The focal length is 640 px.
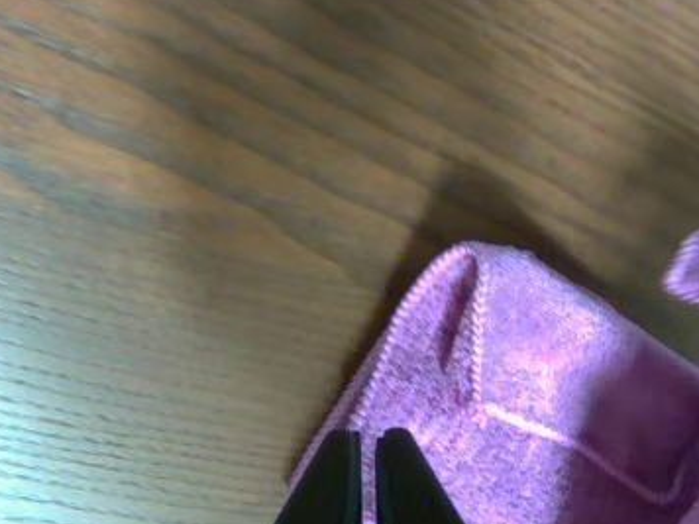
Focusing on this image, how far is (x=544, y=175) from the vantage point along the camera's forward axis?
21.6cm

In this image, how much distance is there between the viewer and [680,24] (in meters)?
0.229

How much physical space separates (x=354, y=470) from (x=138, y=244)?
11.4cm

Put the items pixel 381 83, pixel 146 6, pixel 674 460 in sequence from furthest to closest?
pixel 674 460 → pixel 381 83 → pixel 146 6

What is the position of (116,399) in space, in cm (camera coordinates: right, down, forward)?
(-6.3, 3.7, 17.6)

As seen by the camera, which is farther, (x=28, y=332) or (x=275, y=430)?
(x=275, y=430)

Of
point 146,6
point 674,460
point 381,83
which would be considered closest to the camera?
point 146,6

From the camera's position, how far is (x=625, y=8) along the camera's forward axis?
0.719ft

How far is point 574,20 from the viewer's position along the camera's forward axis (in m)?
0.212

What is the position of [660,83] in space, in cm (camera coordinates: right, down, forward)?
(11.5, -6.6, 22.9)

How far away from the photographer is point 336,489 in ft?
0.243

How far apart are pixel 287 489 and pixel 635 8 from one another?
0.201 metres

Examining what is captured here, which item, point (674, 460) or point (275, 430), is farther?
point (674, 460)

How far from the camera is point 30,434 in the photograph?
0.558 ft

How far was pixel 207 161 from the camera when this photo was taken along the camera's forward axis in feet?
0.579

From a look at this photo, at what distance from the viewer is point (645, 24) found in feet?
0.733

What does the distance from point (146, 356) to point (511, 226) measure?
122 millimetres

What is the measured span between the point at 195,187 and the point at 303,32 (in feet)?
0.178

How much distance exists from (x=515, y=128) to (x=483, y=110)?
0.044 ft

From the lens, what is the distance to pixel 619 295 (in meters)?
0.234

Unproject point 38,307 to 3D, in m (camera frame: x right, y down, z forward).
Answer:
(-0.080, 0.012, 0.166)

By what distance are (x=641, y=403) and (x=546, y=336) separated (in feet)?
0.149
